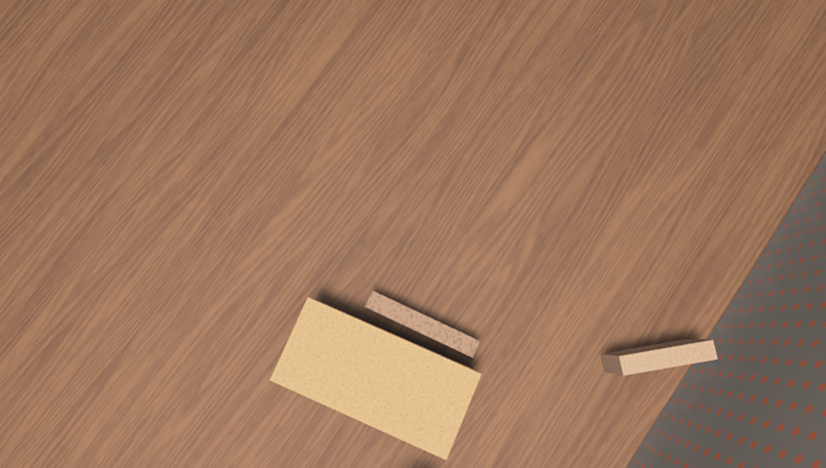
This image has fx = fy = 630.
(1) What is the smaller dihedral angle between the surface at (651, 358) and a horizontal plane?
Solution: 0 deg
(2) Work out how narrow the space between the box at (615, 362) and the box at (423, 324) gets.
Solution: 15.7 cm
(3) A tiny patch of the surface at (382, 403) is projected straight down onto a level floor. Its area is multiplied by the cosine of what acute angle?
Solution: 0 deg
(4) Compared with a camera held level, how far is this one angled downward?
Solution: 81 deg
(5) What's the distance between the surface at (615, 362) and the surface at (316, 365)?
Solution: 34.9 cm
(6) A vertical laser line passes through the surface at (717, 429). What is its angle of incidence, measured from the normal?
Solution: 90 deg
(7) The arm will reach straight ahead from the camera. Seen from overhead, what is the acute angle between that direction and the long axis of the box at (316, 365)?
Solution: 68 deg
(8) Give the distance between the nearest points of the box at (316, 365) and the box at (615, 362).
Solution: 16.1 cm
